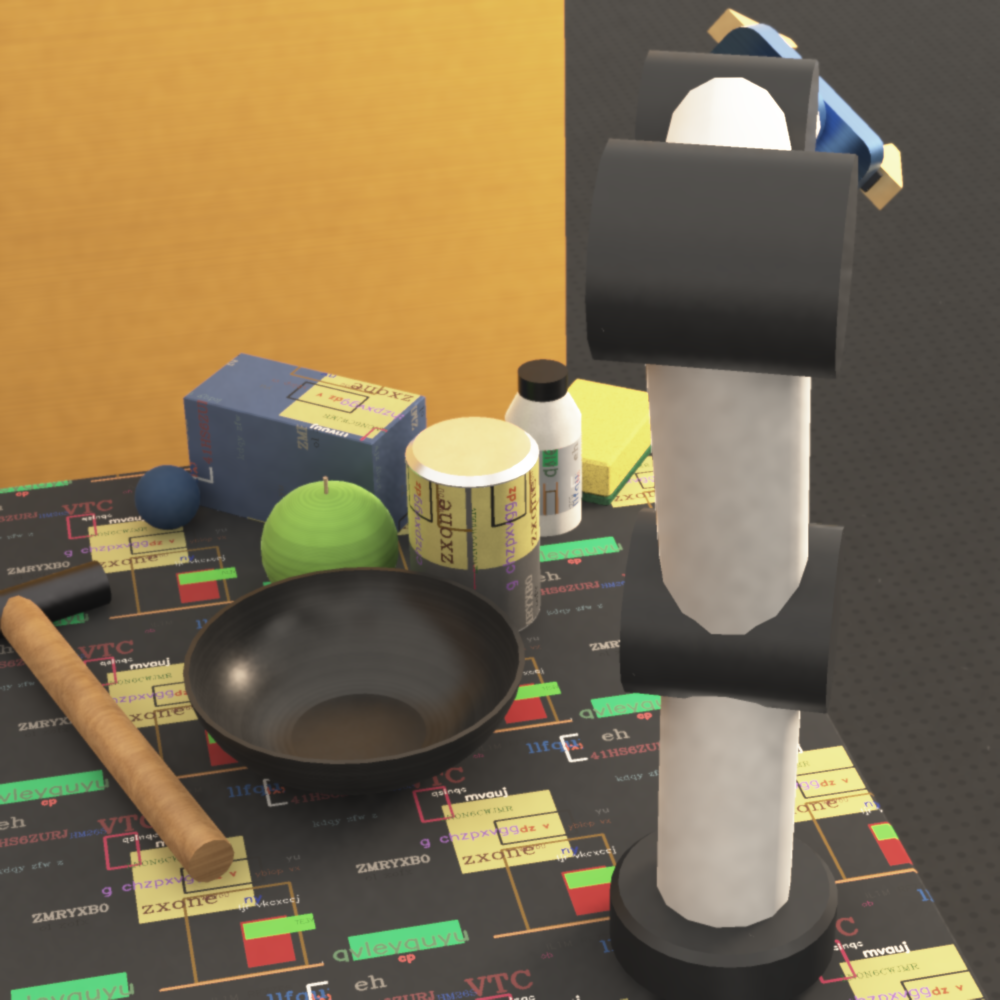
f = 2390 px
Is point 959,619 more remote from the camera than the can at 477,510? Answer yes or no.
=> yes
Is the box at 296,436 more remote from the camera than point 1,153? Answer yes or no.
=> no
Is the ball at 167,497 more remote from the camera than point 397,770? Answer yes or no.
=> yes
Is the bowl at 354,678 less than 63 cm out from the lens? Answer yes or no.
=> no
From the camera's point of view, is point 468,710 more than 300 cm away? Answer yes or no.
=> no
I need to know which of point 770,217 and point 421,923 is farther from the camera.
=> Farther: point 421,923
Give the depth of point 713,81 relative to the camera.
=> About 122 cm.
